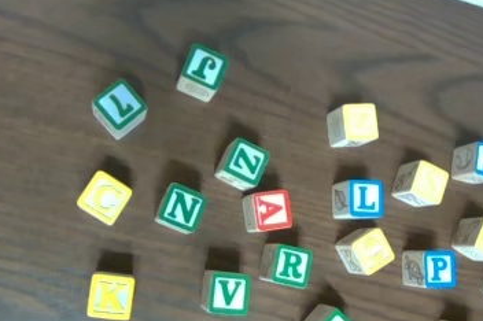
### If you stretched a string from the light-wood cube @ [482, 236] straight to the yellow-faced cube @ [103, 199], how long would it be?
Approx. 0.320 m.

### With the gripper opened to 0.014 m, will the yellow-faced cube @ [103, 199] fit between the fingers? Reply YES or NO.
NO.

